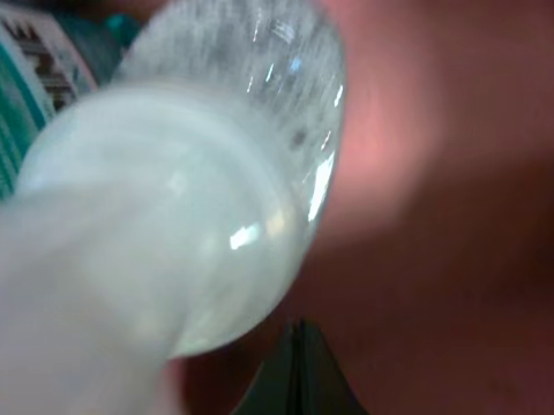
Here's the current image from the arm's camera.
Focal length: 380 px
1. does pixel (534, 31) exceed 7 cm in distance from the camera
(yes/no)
Yes.
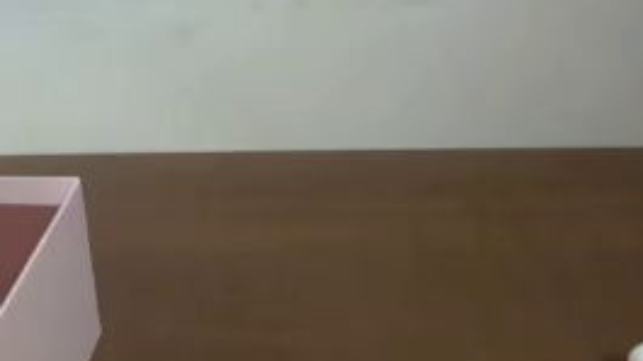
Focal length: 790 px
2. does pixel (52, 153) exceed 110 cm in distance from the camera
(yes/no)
No.
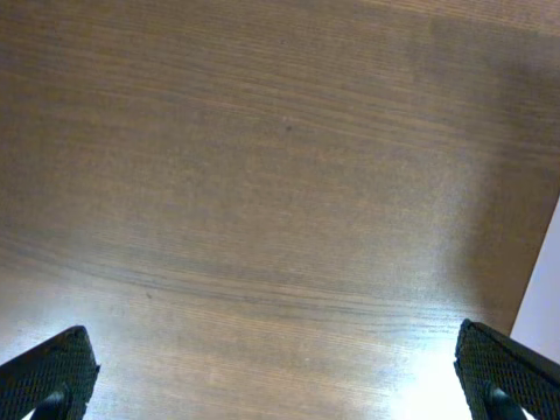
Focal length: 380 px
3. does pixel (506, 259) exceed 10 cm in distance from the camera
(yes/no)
Yes.
